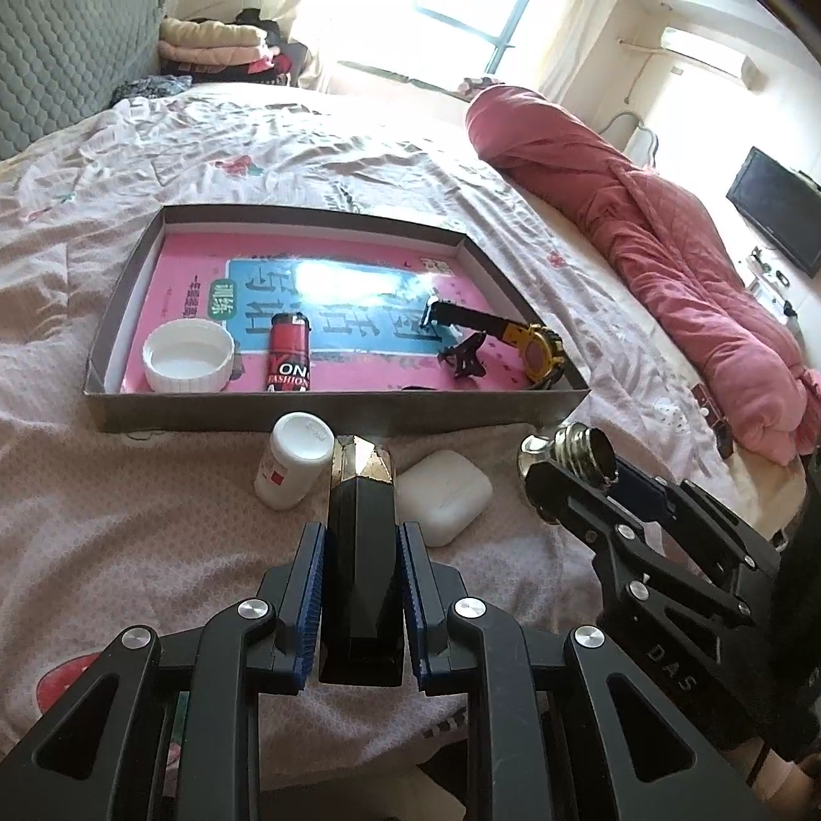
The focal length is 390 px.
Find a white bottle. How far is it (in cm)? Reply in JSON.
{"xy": [293, 461], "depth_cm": 15.2}
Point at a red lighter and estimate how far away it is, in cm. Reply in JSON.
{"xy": [288, 353], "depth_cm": 21.3}
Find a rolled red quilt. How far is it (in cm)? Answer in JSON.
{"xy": [656, 239], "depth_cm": 62.5}
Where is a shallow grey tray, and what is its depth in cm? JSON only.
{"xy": [333, 405], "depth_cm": 18.3}
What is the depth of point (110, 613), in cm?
12.1
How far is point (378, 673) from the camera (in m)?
0.090
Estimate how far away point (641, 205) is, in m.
0.652
